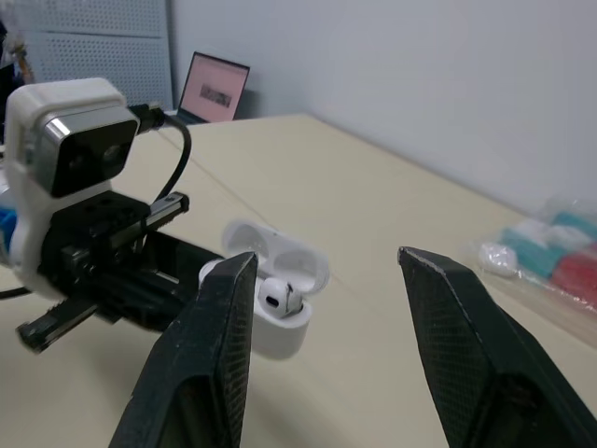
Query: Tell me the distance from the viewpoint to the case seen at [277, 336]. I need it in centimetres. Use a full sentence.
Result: The case seen at [277, 336] has a depth from the camera of 14.1 cm.
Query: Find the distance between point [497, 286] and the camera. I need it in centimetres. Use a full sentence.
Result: The distance between the lens and point [497, 286] is 43.9 cm.
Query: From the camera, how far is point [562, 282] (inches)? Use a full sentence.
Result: In this image, the depth of point [562, 282] is roughly 17.2 in.
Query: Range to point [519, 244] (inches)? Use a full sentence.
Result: From where the picture was taken, point [519, 244] is about 20.0 in away.
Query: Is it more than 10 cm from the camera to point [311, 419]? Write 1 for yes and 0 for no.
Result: 1
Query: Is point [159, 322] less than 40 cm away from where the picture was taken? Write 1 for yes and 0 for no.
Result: 1
